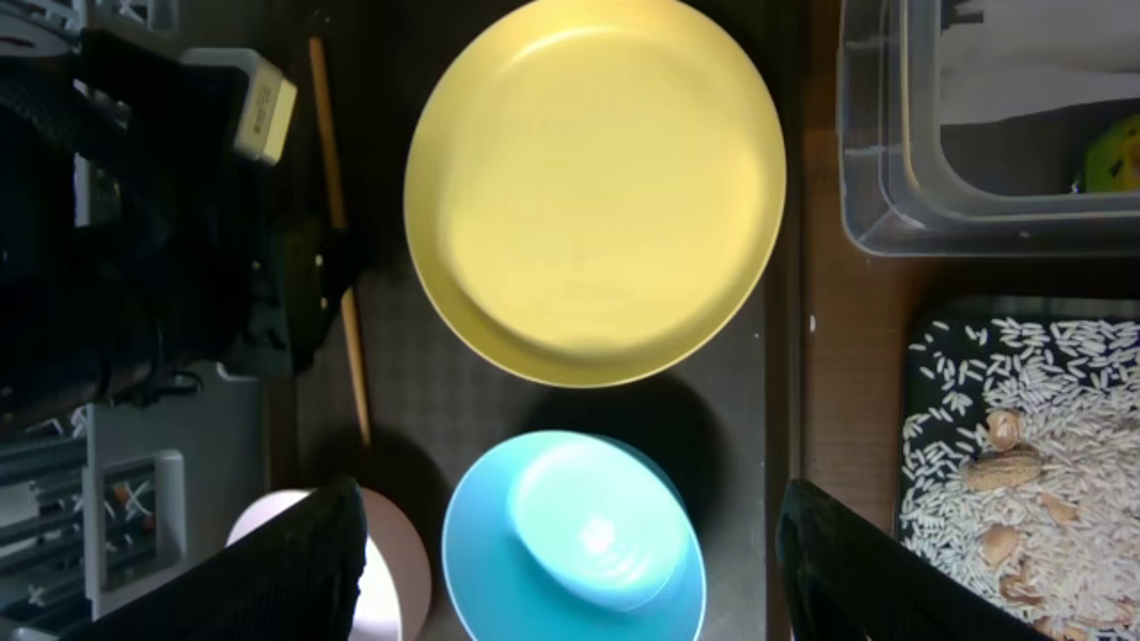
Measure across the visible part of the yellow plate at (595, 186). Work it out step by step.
Real size ≈ 18.3 cm
Opposite edges: (405, 193), (784, 193)
Apparent size = 784 - 405 = 379 px
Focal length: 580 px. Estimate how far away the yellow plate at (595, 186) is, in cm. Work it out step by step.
Distance from the camera = focal length × real size / apparent size = 580 × 18.3 / 379 = 28.0 cm
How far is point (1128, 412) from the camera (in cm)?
21.6
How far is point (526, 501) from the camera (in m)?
0.30
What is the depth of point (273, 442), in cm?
35.3
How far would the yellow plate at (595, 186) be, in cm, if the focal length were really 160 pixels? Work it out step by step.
Distance from the camera = focal length × real size / apparent size = 160 × 18.3 / 379 = 7.7 cm
